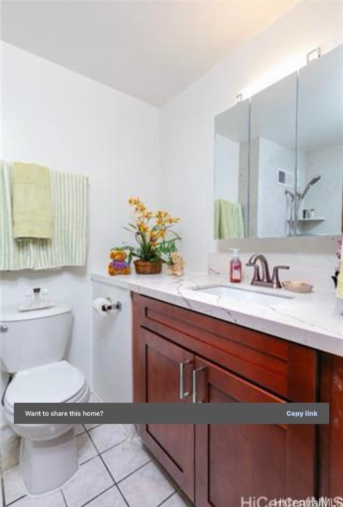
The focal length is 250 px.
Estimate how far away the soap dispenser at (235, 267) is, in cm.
136.8
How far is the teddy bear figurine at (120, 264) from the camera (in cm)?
164.6
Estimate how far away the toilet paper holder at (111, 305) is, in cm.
142.0
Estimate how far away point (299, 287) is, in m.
1.09
